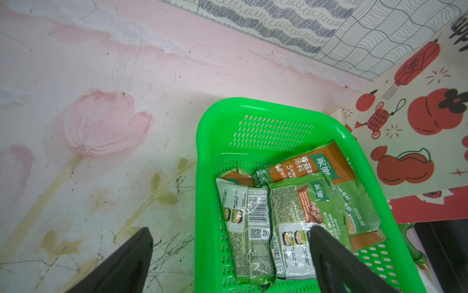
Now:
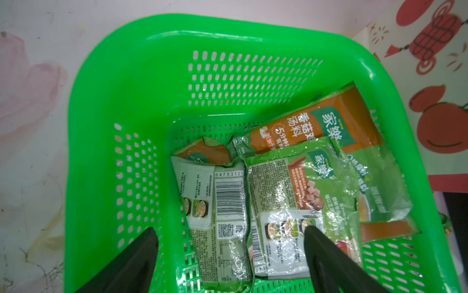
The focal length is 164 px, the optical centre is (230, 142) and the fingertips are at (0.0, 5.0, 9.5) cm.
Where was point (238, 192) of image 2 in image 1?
[263, 205]
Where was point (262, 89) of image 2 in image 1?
[277, 140]
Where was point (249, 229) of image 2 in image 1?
[271, 235]
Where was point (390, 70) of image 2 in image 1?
[357, 135]
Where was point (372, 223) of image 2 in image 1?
[357, 234]
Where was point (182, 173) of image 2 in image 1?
[224, 190]
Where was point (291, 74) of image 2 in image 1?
[295, 132]
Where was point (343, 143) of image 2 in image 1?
[331, 177]
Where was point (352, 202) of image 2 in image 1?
[342, 219]
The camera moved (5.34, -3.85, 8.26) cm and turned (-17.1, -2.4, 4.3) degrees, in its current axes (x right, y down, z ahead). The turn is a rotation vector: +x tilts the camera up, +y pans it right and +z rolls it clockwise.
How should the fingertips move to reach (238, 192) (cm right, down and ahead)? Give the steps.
Match in image 1: (263, 205)
Lens distortion: small
With the camera's turn undone = (263, 205) rotated by (17.1, 2.4, -4.3) degrees = (271, 151)
Parallax in y = 151 - 192 = -41 px
Pixels from centre = 151 - 142 = 9 px
Depth = (focal length * move down - pixels from centre * move ahead) / parallax = (164 * (-3.85) - 9 * 8.26) / (-41) = (-631.4 - 74.34) / (-41) = -705.74 / (-41) = 17.2 cm
Right of the camera: about 0.8 cm
Down from the camera: about 4.9 cm
Offset = (right, down, depth) - fingertips = (0.8, 4.9, 17.2) - (0.0, 5.0, 9.5) = (0.8, -0.1, 7.7) cm
Between the fingers? no
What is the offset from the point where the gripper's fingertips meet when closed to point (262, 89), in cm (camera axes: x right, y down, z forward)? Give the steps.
Match in image 1: (277, 140)
Lens distortion: small
With the camera's turn undone = (277, 140) rotated by (17.1, 2.4, -4.3) degrees = (285, 85)
Parallax in x = 285 - 262 = 23 px
Pixels from centre = 285 - 230 = 55 px
Depth = (focal length * move right - pixels from centre * move ahead) / parallax = (164 * 5.34 - 55 * 8.26) / 23 = (875.76 - 454.3) / 23 = 421.46 / 23 = 18.3 cm
Right of the camera: about 3.5 cm
Down from the camera: about -5.5 cm
Offset = (right, down, depth) - fingertips = (3.5, -5.5, 18.3) - (0.0, 5.0, 9.5) = (3.5, -10.5, 8.8) cm
Between the fingers? no
